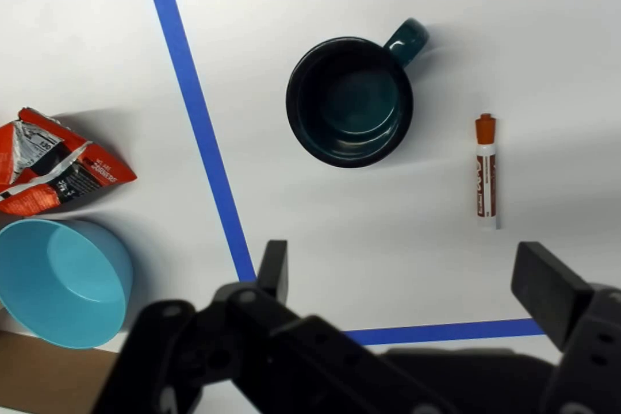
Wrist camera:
Measured side to side, is the dark teal cup larger than 5.5cm?
yes

Which object, the light blue bowl or the dark teal cup, has more distance to the camera?
the light blue bowl

Compute the depth of the red snack bag in camera coordinates. A rough figure will do.
approximately 44cm

What's the distance from my viewpoint to the marker? A rough figure will do.
approximately 42cm

